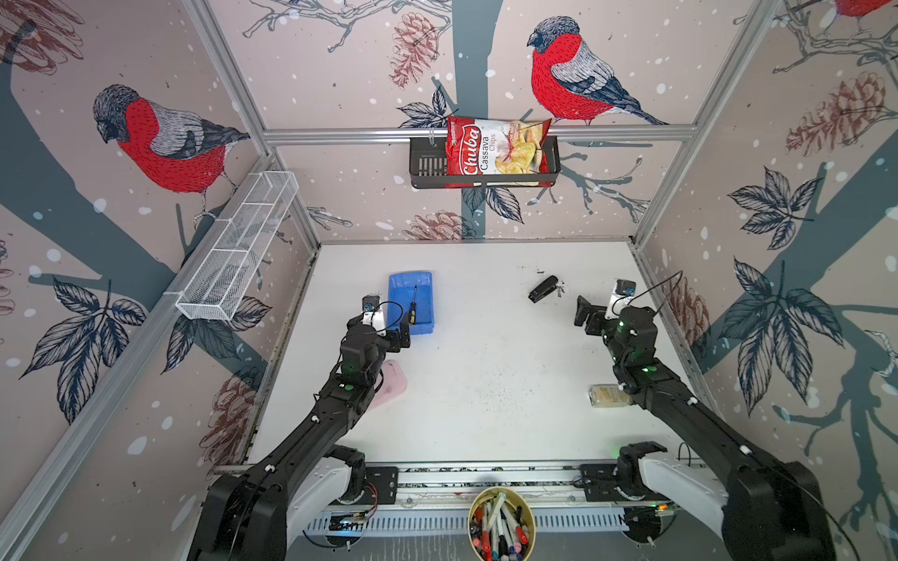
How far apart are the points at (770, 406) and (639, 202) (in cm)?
67.5
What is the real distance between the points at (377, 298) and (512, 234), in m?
0.676
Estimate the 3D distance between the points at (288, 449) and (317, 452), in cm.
12.4
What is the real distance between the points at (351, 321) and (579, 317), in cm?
52.2
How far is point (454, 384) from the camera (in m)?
0.898
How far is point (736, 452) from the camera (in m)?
0.449
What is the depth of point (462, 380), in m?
0.908
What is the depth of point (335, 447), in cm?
68.3
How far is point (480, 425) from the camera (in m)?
0.841
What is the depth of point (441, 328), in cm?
101.9
